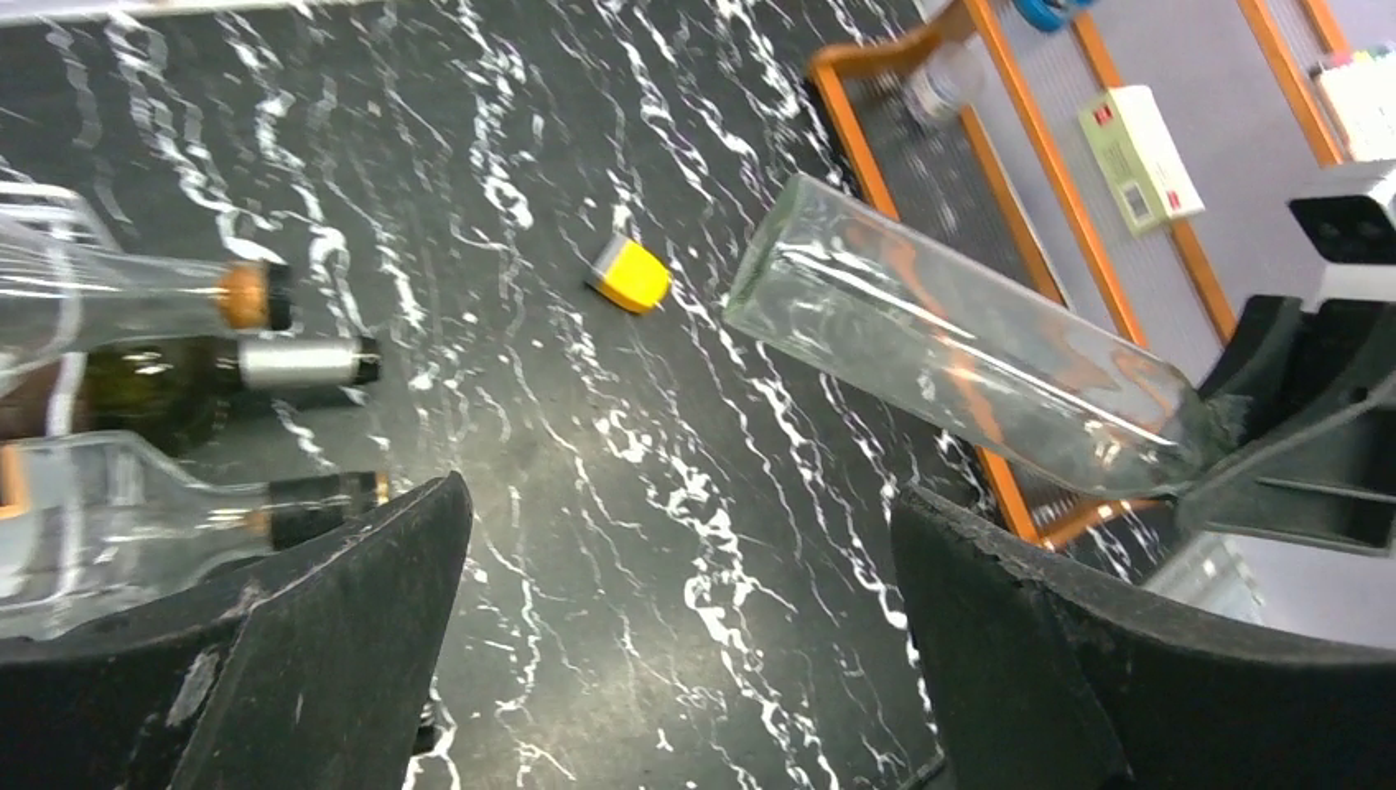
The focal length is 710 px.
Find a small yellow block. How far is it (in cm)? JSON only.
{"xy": [628, 275], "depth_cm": 52.4}
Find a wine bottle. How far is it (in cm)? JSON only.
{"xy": [124, 530], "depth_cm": 26.0}
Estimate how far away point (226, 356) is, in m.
0.37
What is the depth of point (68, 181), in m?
0.41
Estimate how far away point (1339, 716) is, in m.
0.05
